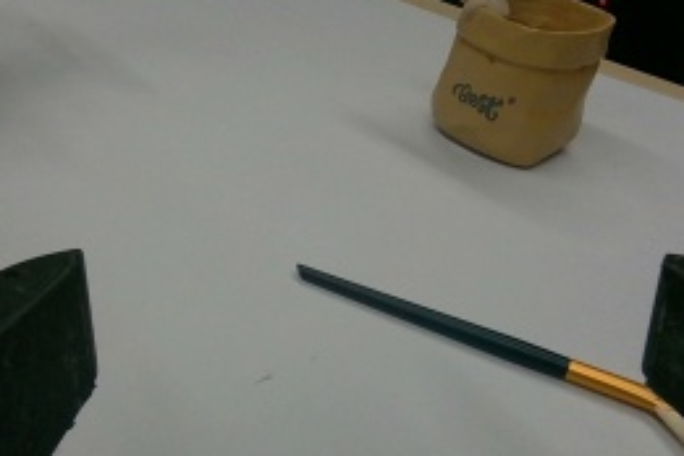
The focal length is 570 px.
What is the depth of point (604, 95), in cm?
40.9
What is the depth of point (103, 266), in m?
0.236
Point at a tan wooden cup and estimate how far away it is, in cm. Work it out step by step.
Pixel: (517, 72)
Endpoints: (452, 51), (583, 96)
Size in the image = √((583 - 452)² + (96 - 51)²) = 139 px
Real size ≈ 7.3 cm
Distance from the camera = focal length × real size / size in the image = 570 × 7.3 / 139 = 29.9 cm
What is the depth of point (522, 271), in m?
0.246
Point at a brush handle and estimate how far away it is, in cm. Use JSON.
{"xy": [501, 347], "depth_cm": 20.6}
